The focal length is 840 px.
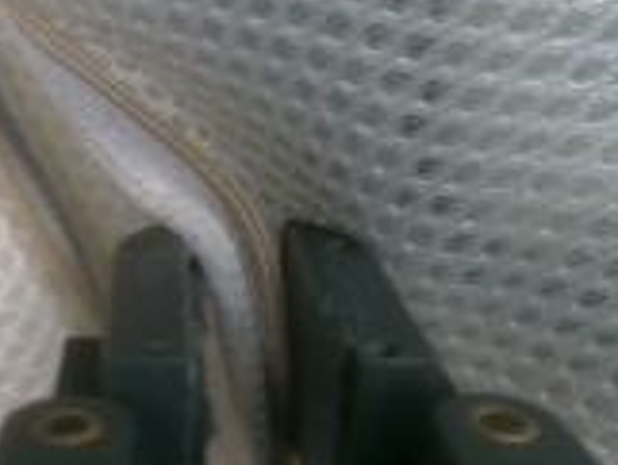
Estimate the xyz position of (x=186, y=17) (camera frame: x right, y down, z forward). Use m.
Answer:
(-0.013, -0.023, 0.089)

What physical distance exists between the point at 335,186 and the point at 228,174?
0.012m

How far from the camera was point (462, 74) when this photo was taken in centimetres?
9.6

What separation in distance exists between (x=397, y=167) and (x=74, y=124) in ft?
0.122

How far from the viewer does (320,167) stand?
94 mm

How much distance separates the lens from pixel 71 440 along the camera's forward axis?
2.51 inches

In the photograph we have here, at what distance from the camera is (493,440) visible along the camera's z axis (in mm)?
68

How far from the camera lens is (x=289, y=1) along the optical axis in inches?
3.40

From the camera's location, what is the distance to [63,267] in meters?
0.101

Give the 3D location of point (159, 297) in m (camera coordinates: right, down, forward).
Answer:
(-0.015, 0.006, 0.082)

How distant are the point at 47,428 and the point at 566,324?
0.058 meters

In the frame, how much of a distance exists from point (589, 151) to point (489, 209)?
0.036ft

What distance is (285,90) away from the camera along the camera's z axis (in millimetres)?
91

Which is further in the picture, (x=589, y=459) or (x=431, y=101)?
(x=431, y=101)

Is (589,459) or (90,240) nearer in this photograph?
(589,459)

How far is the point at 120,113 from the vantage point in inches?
3.72

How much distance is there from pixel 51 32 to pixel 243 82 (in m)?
0.023

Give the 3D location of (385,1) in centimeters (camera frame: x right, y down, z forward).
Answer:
(0.7, -2.3, 8.5)

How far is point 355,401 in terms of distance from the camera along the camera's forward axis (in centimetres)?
7.4
